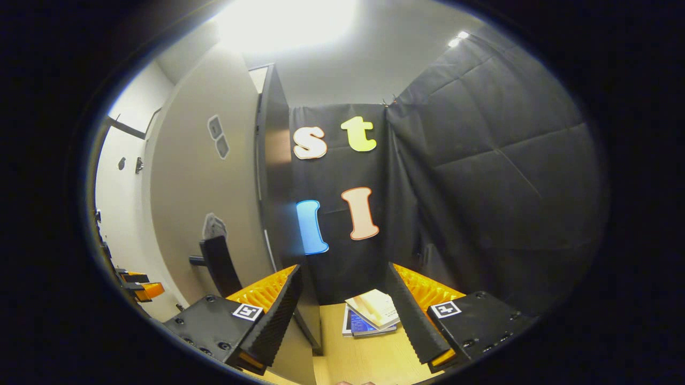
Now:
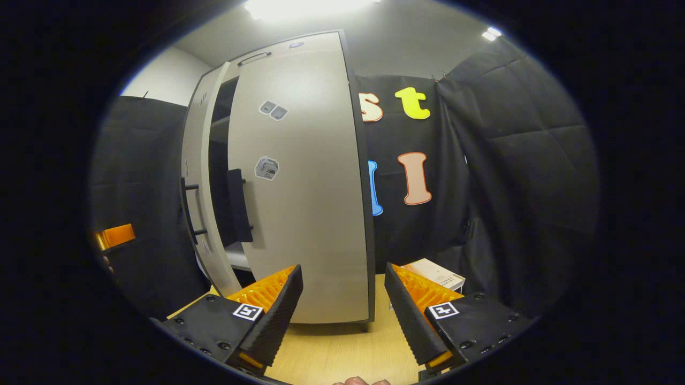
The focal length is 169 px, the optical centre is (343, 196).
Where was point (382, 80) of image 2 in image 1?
[331, 110]
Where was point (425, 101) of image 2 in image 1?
[372, 131]
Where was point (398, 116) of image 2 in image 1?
[343, 150]
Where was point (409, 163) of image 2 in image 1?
[353, 199]
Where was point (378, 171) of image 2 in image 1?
[321, 210]
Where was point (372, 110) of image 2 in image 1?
[315, 146]
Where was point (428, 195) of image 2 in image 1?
[375, 229]
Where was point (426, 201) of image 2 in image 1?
[373, 235]
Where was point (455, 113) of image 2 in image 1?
[402, 140]
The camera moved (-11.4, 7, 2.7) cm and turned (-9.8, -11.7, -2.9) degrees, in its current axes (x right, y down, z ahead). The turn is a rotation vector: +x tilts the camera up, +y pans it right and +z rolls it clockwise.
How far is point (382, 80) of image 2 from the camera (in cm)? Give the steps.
Match in image 1: (331, 110)
Lens distortion: too large to triangulate
Estimated depth ≈ 83.4 cm
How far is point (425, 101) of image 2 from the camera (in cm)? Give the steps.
Match in image 1: (372, 131)
Lens distortion: too large to triangulate
Estimated depth ≈ 81.9 cm
